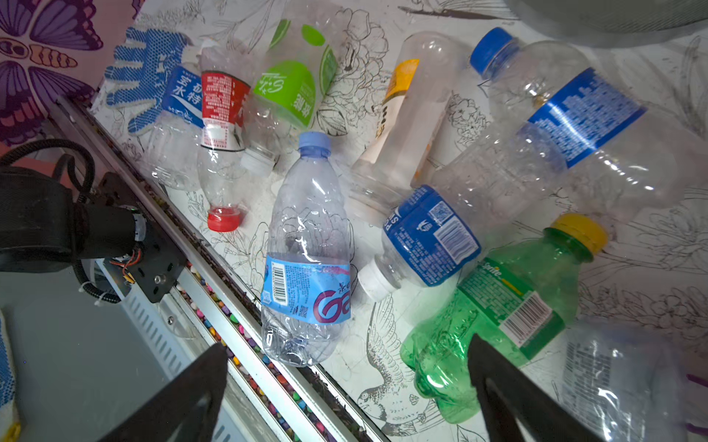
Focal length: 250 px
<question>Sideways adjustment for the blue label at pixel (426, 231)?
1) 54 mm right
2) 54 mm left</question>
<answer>1) 54 mm right</answer>
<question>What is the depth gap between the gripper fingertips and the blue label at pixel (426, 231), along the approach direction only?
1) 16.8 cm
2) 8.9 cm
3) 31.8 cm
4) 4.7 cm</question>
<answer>2) 8.9 cm</answer>
